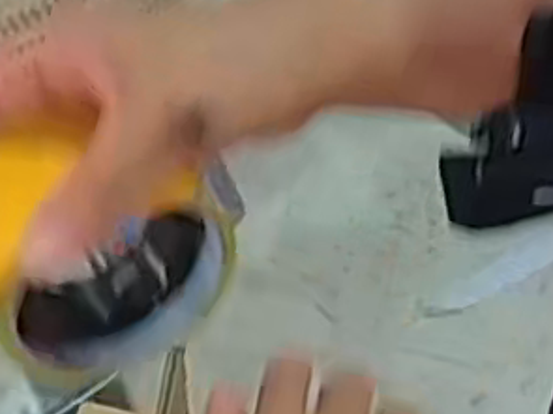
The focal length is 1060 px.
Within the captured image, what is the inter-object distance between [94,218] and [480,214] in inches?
5.65

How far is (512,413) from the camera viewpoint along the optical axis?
1.314 meters

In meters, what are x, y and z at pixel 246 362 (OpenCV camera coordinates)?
(-0.039, 0.200, 1.356)

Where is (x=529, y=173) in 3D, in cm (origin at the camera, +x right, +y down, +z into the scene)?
(8.8, -1.1, 37.1)

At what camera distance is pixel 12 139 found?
0.340 m

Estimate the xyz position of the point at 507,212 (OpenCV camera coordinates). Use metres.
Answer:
(0.081, 0.002, 0.378)

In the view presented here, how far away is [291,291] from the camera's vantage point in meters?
1.423

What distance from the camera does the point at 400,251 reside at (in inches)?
56.18

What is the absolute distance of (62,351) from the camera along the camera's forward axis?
380 millimetres

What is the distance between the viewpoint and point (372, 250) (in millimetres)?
1430

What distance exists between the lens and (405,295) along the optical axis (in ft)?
4.612

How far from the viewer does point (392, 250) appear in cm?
142.8

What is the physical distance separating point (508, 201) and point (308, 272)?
3.472 ft

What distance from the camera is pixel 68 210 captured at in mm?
305
